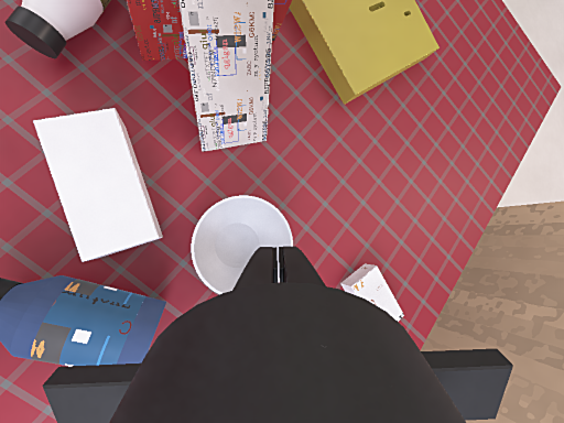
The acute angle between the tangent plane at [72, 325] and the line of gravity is 78°.
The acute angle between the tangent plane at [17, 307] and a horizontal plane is 36°.
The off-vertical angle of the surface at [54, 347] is 69°.
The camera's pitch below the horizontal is 70°.
